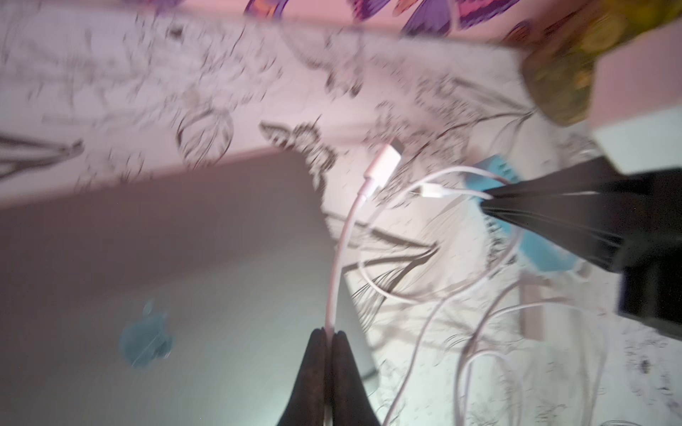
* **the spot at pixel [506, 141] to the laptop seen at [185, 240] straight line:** 0.450 meters
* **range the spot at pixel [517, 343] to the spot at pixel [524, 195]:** 0.217 meters
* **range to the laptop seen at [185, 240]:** 0.185 meters
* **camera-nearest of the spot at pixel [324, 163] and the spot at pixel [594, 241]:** the spot at pixel [594, 241]
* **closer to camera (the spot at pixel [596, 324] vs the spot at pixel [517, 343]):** the spot at pixel [517, 343]
